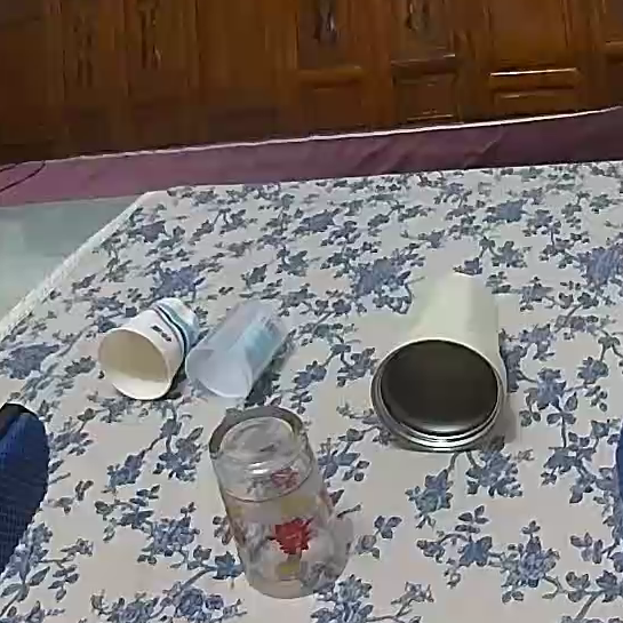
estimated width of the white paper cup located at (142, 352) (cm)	6.3
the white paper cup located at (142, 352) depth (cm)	57.3
